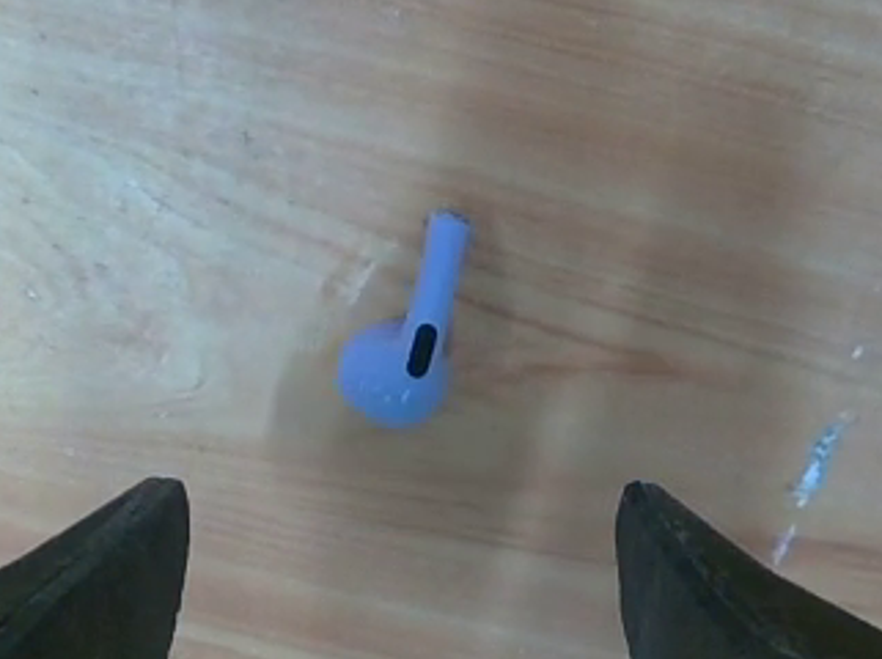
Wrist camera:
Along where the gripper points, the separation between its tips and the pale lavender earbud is 1.0 inches.
